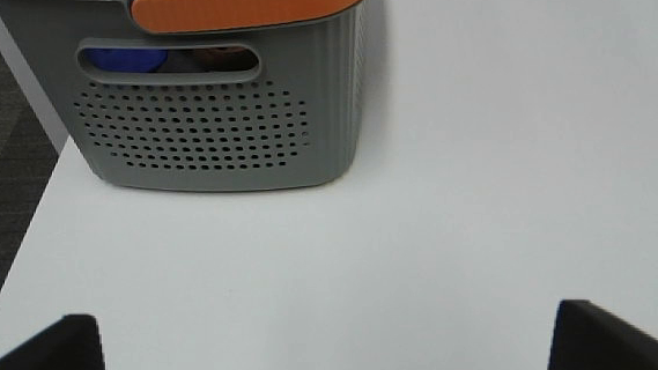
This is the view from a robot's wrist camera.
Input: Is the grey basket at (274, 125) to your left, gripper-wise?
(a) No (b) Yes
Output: (b)
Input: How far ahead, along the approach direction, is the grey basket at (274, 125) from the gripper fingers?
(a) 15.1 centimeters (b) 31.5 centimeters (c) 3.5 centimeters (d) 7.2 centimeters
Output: (b)
